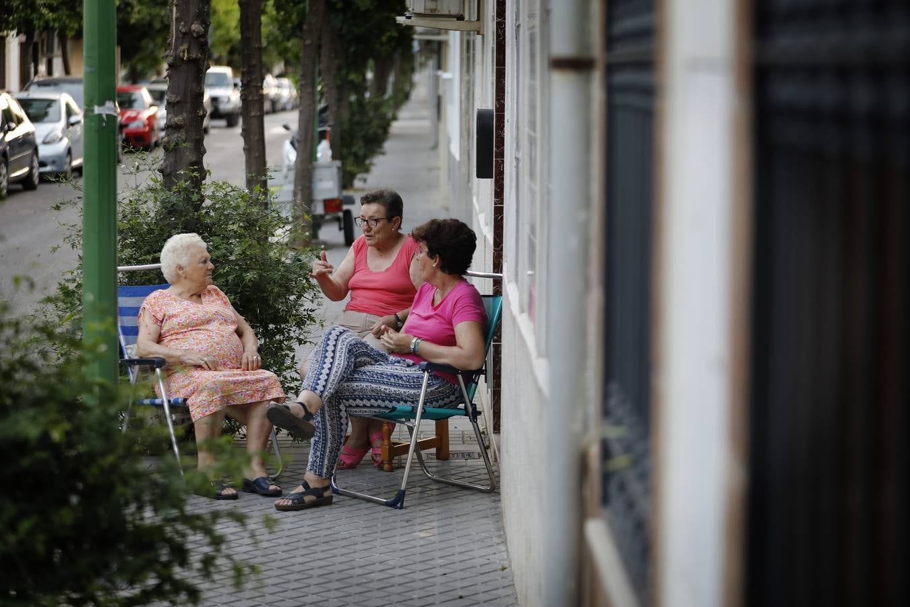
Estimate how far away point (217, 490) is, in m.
5.758
